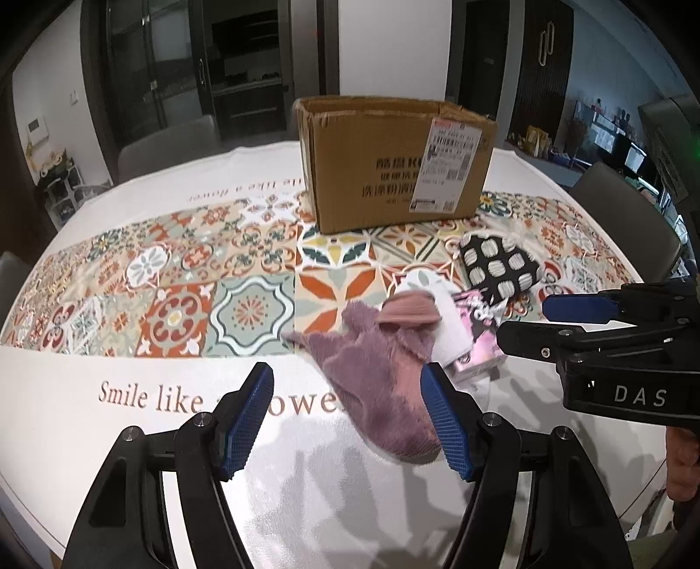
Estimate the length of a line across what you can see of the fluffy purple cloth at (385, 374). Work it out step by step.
Physical span ≈ 8.4 cm
Opposite edges: (344, 406), (433, 338)
Apparent span = √((433 − 344)² + (406 − 338)²) = 112 px
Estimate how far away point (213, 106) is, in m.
1.089
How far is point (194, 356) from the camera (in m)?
0.217
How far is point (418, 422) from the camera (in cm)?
16.2
